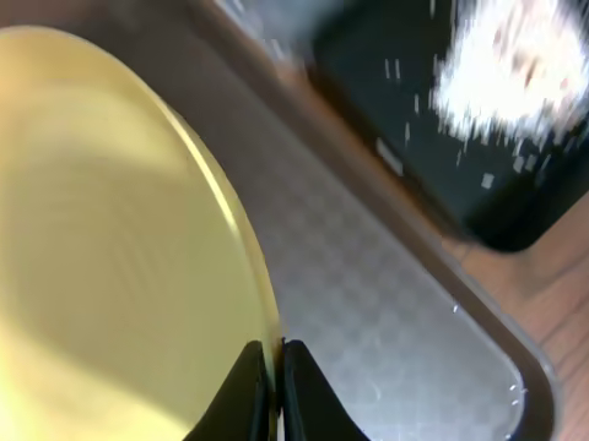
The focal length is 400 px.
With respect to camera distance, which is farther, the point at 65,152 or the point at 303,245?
the point at 303,245

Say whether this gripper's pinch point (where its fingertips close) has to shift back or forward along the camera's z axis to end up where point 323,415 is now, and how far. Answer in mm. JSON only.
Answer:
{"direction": "back", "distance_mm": 34}

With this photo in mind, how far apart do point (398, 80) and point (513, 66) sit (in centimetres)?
8.6

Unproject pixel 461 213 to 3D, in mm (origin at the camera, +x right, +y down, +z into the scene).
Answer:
(115, -5, 283)

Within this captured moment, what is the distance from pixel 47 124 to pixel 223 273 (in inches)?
4.28

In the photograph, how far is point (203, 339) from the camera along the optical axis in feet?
0.409

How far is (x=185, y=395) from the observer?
0.129 m

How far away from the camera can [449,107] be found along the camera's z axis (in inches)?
11.42

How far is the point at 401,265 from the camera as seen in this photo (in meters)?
0.272

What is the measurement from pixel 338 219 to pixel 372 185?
0.110ft

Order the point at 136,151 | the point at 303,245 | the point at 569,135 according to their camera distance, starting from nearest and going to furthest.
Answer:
the point at 136,151 < the point at 303,245 < the point at 569,135

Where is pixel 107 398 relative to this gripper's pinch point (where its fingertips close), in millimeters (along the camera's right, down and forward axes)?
(-64, 34, 51)

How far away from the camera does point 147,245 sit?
0.142 meters

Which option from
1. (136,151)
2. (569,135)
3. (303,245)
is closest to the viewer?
(136,151)

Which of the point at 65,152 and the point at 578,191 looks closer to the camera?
the point at 65,152

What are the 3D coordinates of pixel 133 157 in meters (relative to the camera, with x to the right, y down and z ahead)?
(-0.061, -0.024, 0.146)

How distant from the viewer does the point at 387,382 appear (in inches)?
10.31

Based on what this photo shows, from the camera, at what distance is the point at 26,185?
16.6 cm

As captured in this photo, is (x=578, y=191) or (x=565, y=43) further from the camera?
(x=565, y=43)

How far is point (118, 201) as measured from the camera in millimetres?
150

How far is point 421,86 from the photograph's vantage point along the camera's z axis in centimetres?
28.9

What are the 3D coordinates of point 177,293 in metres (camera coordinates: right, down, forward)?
(-0.040, 0.025, 0.132)

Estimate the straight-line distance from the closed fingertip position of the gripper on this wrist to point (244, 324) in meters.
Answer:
0.021

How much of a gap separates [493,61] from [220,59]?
0.197 meters

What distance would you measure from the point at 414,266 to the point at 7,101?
0.806 feet

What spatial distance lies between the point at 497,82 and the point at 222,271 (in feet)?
0.879

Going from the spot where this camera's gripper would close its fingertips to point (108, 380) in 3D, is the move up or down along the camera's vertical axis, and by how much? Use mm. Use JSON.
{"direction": "down", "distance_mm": 27}
